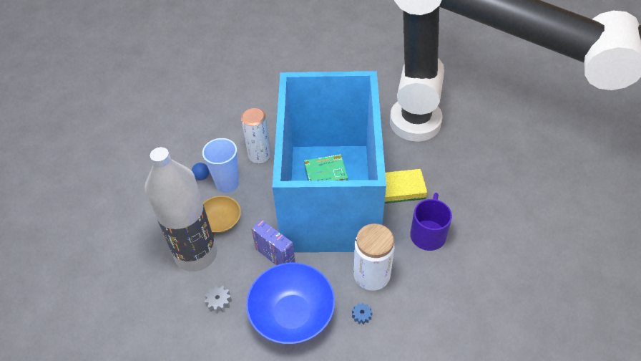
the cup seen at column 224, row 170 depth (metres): 1.2
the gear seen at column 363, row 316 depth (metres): 1.1
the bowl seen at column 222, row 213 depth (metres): 1.3
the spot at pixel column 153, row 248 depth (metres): 1.2
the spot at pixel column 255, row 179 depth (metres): 1.3
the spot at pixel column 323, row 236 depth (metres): 1.1
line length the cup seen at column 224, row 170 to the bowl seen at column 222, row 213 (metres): 0.1
